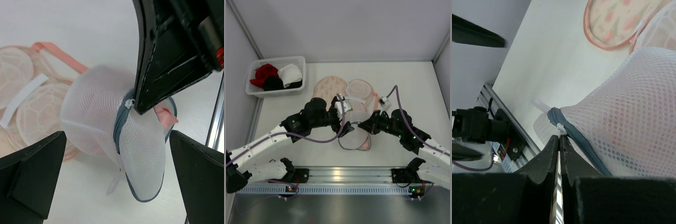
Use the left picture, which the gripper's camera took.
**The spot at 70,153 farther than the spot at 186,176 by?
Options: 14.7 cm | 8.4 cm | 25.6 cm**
25.6 cm

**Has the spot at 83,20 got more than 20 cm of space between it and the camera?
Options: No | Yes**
Yes

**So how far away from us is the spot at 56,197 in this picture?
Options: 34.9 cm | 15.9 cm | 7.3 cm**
34.9 cm

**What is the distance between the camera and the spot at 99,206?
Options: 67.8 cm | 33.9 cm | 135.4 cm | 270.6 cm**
33.9 cm

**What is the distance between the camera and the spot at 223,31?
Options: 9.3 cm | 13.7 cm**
13.7 cm

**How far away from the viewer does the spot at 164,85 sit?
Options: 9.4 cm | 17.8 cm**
17.8 cm

